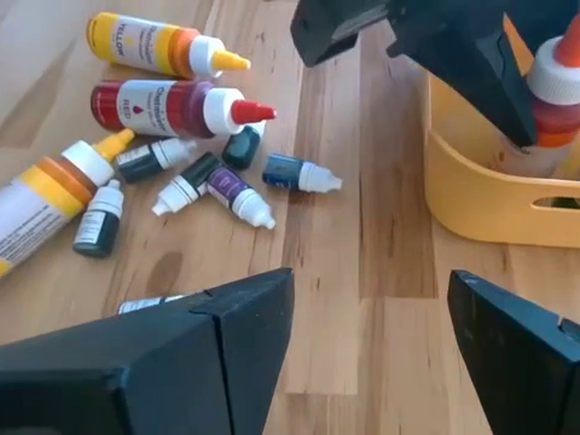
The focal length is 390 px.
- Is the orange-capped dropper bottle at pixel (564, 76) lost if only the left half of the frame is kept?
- yes
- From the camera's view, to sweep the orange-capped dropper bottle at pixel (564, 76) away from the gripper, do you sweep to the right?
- yes
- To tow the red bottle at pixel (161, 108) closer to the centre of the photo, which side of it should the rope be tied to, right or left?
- right
